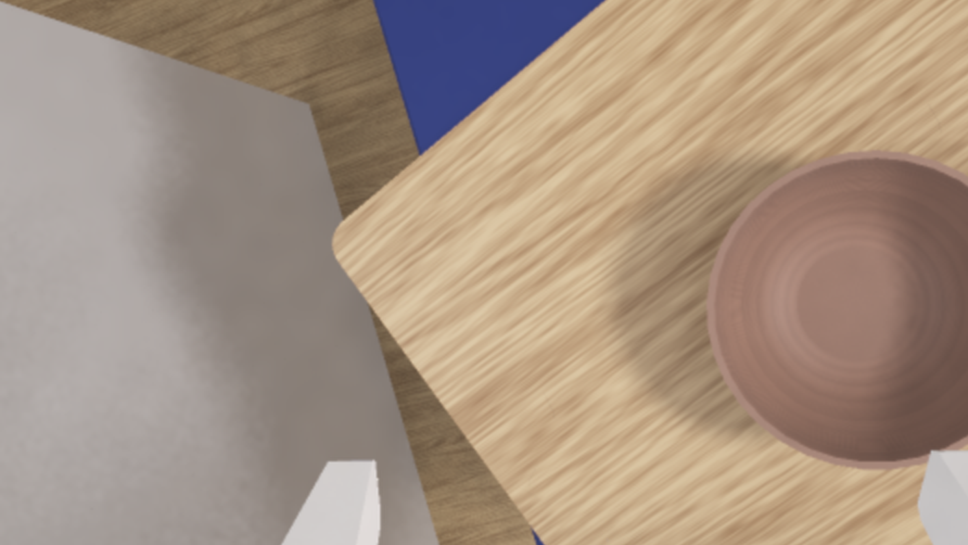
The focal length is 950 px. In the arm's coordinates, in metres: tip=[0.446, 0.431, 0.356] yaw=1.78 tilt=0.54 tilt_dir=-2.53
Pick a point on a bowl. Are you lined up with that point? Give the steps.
Bowl: at (876, 310)
Spot straight below the gripper: (707, 314)
Offset right in the picture ≈ 0.073 m
Offset up in the picture ≈ 0.002 m
Picture right, in the arm's axes = (cos(yaw), sin(yaw)) = (cos(1.78), sin(1.78)) = (-0.208, 0.978)
Picture up, in the arm's axes = (-sin(yaw), cos(yaw)) = (-0.978, -0.208)
Move = offset right × picture right + offset up × picture up = 0.073 × (-0.208, 0.978) + 0.002 × (-0.978, -0.208) = (-0.017, 0.071) m
Target = tip + move = (0.446, 0.431) + (-0.017, 0.071) = (0.429, 0.502) m
Length of the move = √((-0.017)² + 0.071²) = 0.073 m
Lined up (within 0.02 m)? 0.073 ≥ 0.02, so no
